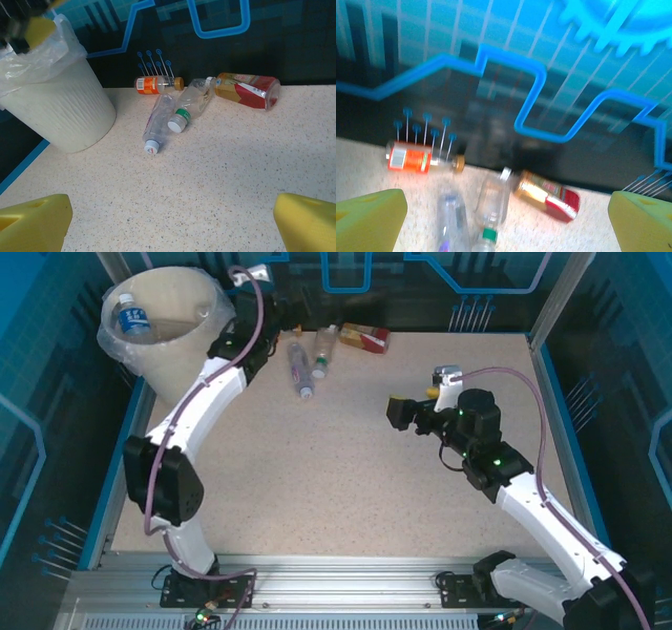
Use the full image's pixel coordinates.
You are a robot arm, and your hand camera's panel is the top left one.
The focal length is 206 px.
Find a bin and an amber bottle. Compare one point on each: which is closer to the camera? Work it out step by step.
Bin: pixel (63, 112), depth ≈ 51.3 cm
Amber bottle: pixel (246, 91), depth ≈ 45.2 cm
Depths: 45.2 < 51.3
Answer: amber bottle
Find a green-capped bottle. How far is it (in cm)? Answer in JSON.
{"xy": [193, 102], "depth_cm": 51.2}
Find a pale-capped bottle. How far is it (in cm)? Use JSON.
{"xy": [157, 123], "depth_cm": 49.8}
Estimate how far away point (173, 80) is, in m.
0.639
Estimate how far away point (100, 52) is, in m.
0.715
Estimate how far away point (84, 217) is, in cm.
43.7
